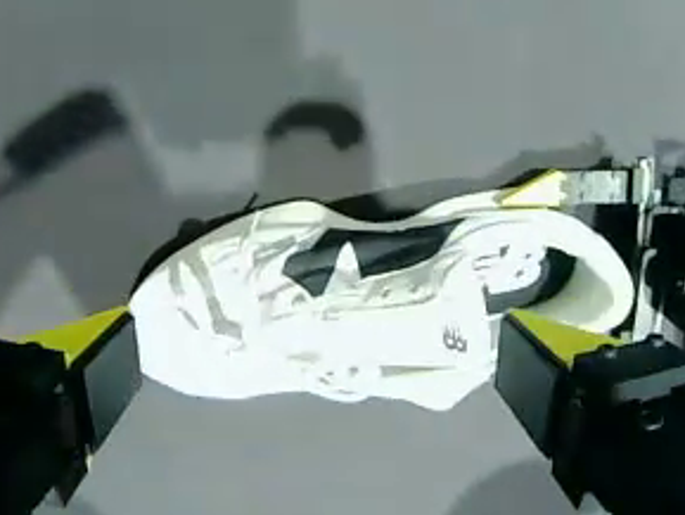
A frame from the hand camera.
(1) Checking: how far is the point at [425, 229] from the point at [276, 485]? (Unit: centimetres) Tell me briefly.
Solution: The distance of the point at [425, 229] from the point at [276, 485] is about 25.6cm.
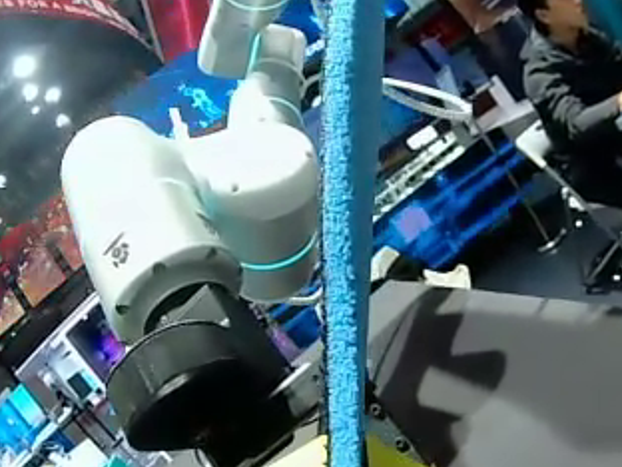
(2) Checking: how far is the point at [587, 112] from the point at [74, 276]? (Unit: centimetres) Tell me briefly.
Solution: The distance of the point at [587, 112] from the point at [74, 276] is about 619.7cm.
